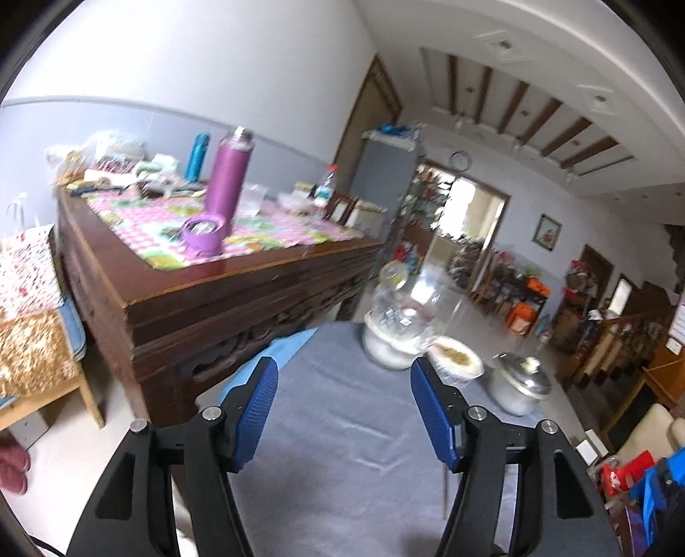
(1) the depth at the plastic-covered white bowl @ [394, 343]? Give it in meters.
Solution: Roughly 0.552 meters.
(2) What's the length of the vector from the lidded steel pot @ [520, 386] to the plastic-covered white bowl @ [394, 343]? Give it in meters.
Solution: Around 0.355 meters, point to point.
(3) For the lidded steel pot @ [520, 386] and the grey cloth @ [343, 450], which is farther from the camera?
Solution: The lidded steel pot, I'd say.
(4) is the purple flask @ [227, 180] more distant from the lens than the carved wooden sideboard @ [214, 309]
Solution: yes
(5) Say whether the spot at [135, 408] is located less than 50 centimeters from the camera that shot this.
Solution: yes
